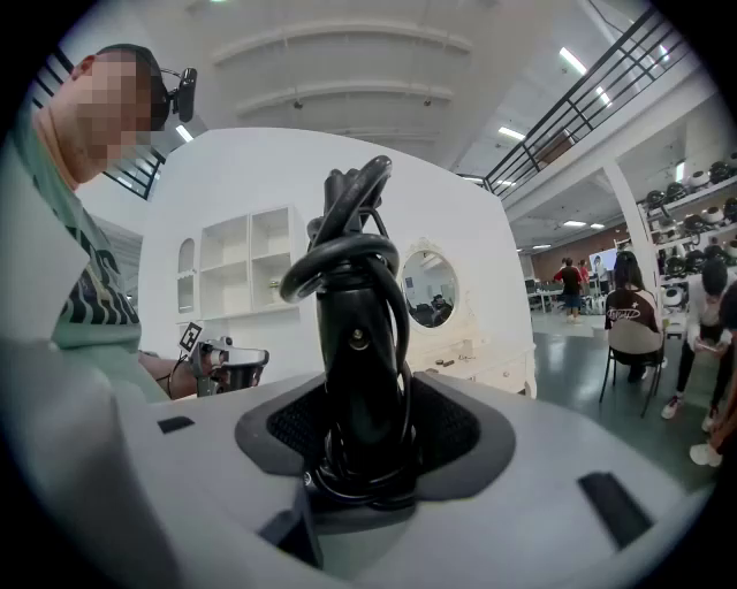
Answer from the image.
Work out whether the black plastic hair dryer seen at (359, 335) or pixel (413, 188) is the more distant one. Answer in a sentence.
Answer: Looking at the black plastic hair dryer seen at (359, 335) and pixel (413, 188), the one further back is pixel (413, 188).
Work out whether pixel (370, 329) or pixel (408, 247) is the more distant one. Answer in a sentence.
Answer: Looking at pixel (370, 329) and pixel (408, 247), the one further back is pixel (408, 247).
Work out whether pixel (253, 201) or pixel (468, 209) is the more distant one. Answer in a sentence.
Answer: Looking at pixel (253, 201) and pixel (468, 209), the one further back is pixel (468, 209).
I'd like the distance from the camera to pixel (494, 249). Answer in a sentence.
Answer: From the lens, pixel (494, 249) is about 1.34 m away.
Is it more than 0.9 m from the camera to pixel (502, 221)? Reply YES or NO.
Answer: YES
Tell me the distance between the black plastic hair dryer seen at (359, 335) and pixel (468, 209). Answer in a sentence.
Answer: A string stretched from the black plastic hair dryer seen at (359, 335) to pixel (468, 209) would measure 1.70 m.
